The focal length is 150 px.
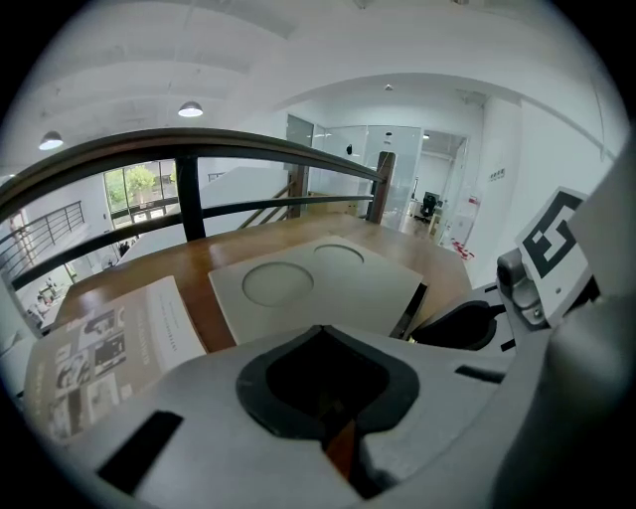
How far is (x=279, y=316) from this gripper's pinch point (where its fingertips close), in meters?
0.047

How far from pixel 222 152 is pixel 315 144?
4.249 m

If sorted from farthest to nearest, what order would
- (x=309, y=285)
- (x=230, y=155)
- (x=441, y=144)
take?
1. (x=441, y=144)
2. (x=230, y=155)
3. (x=309, y=285)

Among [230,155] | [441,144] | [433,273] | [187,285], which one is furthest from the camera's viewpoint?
[441,144]

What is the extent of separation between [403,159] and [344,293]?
12.530 ft

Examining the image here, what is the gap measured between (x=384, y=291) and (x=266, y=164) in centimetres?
359.6

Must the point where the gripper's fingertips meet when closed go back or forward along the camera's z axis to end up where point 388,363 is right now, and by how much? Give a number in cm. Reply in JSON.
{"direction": "back", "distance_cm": 5.6}

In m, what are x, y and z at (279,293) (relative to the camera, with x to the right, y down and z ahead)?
(-0.043, 0.042, 0.152)

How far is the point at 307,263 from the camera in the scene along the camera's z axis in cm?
20.7

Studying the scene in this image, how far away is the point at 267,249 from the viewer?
33.5 centimetres

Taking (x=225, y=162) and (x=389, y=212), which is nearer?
(x=389, y=212)

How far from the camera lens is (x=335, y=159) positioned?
0.715 meters

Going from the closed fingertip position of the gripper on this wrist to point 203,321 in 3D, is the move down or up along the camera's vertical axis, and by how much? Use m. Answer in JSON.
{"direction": "down", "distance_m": 0.029}

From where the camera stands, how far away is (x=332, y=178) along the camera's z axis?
385.2cm

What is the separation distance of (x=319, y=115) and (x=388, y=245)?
4.481 meters

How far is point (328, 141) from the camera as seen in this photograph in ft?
12.115

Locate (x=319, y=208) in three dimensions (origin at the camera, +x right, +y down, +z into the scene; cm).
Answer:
(-2.7, -120.1, 387.7)

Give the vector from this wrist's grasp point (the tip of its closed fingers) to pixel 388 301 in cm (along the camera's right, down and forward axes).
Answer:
(6.8, 0.1, 4.6)

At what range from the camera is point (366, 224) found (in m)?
0.647

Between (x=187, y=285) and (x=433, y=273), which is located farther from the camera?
(x=433, y=273)

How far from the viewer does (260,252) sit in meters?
0.318

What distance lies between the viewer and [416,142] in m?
2.458

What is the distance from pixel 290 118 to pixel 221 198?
272.8 centimetres

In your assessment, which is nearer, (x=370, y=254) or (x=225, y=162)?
(x=370, y=254)

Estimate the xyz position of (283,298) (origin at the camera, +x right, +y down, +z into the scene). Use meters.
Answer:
(-0.037, 0.046, 0.147)

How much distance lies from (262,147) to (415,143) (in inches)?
143.71

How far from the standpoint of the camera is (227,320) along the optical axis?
0.367ft
